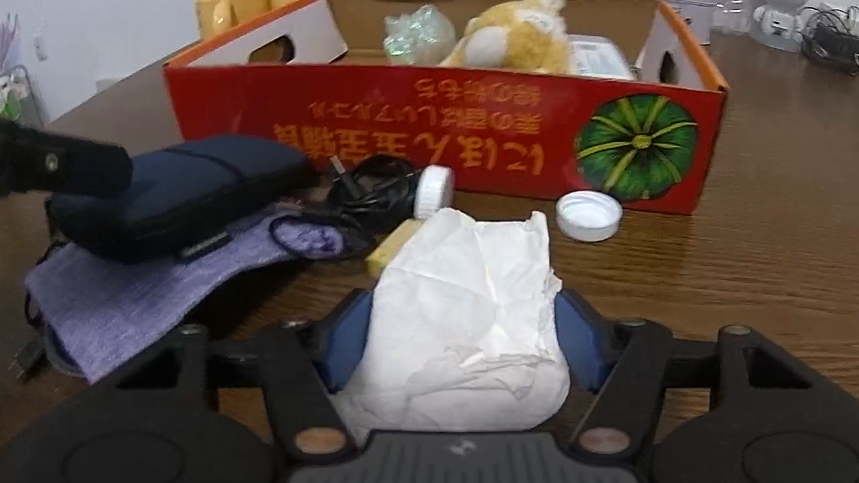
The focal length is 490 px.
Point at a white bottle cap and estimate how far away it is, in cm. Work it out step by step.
Pixel: (588, 216)
Endpoints: (555, 216), (621, 216)
Size in the image = 621 − 555 = 66 px
True size ≈ 3.2 cm
Depth = focal length × true size / size in the image = 490 × 3.2 / 66 = 23.8 cm
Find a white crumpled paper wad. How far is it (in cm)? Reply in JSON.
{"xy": [471, 301], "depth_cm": 12.6}
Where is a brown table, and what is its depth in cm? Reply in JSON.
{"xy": [789, 236], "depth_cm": 21.7}
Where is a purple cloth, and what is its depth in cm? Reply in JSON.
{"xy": [132, 294], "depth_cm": 14.7}
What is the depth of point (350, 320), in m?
0.108
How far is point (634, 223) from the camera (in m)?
0.233
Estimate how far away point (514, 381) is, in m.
0.108
